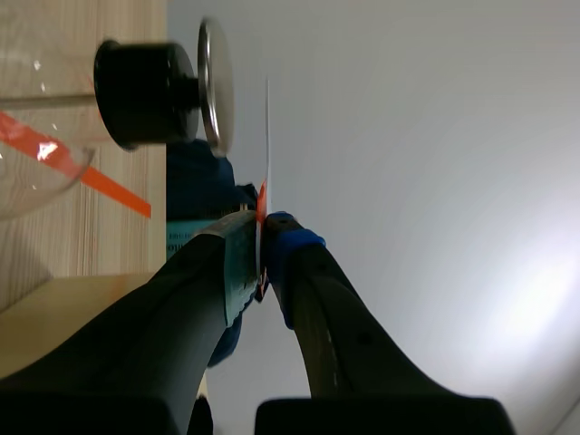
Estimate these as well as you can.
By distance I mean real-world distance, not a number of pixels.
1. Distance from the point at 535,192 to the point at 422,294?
0.54 m
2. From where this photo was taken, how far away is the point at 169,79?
0.12 m
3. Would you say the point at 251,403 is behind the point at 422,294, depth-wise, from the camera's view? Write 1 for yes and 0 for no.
1
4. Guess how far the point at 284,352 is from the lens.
1.57 m
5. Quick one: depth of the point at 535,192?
1.17 m
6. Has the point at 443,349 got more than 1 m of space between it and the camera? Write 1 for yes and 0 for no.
1
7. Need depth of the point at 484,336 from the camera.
1.58 m
